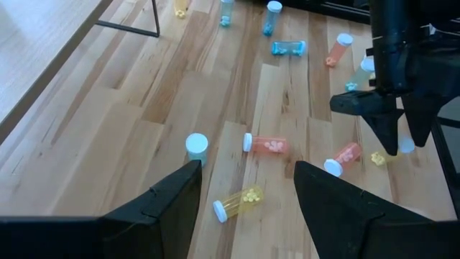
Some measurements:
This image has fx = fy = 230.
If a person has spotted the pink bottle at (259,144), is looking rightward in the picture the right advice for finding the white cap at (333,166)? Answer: Yes
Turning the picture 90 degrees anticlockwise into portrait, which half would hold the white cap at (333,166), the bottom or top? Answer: Top
